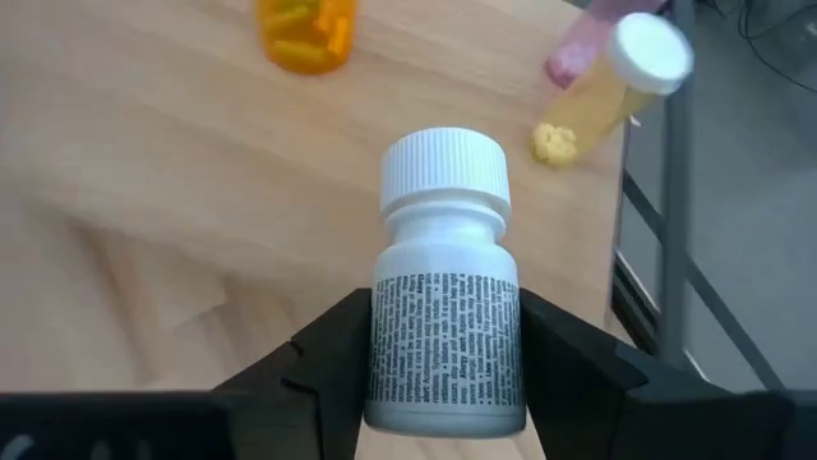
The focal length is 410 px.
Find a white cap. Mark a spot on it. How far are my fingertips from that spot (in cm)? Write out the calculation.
Where the fingertips would meet: pixel (445, 300), depth ≈ 10.9 cm
White cap: pixel (651, 56), depth ≈ 12.8 cm
Ahead = object depth − fingertip depth = 12.8 − 10.9 = 1.9 cm
Right of the fingertips ≈ 6.6 cm
Down from the fingertips ≈ -7.3 cm
Distance = √(ahead² + right² + down²) = √(1.9² + 6.6² + (-7.3)²) = 10.0 cm
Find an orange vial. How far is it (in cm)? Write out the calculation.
Pixel: (304, 26)
Edges: (261, 37), (351, 37)
Apparent size = 351 − 261 = 90 px
Actual size ≈ 3.6 cm
Distance = focal length × actual size ÷ apparent size = 410 × 3.6 ÷ 90 = 16.4 cm
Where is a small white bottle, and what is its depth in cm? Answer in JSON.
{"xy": [447, 391], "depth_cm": 7.8}
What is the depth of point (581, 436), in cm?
7.0
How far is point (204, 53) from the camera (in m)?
0.163
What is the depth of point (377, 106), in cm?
17.3
